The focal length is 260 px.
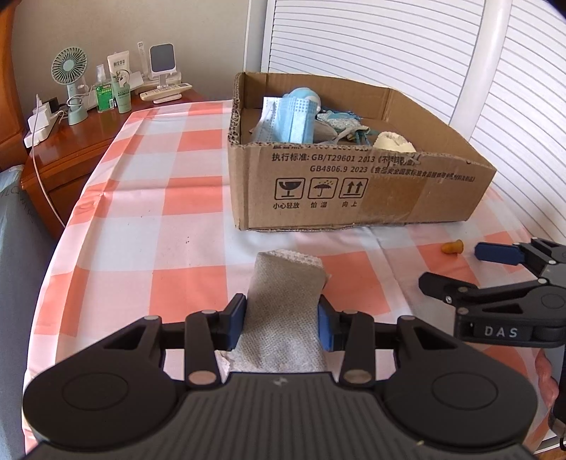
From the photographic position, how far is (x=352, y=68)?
1.884ft

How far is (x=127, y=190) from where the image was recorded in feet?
0.760

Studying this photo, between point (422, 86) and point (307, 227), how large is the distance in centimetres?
48.9

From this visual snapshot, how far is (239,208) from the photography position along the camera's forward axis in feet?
0.625

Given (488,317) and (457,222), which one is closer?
(488,317)

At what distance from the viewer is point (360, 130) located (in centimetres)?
29.2

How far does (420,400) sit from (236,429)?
4.2cm

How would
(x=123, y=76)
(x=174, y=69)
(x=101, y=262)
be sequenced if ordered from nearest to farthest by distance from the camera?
(x=101, y=262) → (x=123, y=76) → (x=174, y=69)

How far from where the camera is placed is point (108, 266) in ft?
0.574

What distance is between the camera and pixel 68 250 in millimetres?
177

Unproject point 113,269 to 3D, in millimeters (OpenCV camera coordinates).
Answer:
(-128, 24, 174)

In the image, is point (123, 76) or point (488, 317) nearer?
point (488, 317)

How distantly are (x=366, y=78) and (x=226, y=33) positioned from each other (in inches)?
21.41

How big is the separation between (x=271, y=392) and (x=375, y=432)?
0.086 feet

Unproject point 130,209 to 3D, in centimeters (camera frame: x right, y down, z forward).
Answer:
(-13.7, -2.6, 21.6)

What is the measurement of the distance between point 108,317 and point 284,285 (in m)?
0.124

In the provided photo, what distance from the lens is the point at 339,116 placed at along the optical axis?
0.314 m

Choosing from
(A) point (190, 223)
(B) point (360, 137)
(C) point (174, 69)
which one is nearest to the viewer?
(A) point (190, 223)

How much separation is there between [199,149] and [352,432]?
12.23 inches

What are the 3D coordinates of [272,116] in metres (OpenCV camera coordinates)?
(-0.005, -0.095, 0.192)

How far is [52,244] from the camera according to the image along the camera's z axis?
0.448 metres

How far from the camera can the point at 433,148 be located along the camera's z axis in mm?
292

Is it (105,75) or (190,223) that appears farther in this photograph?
(105,75)
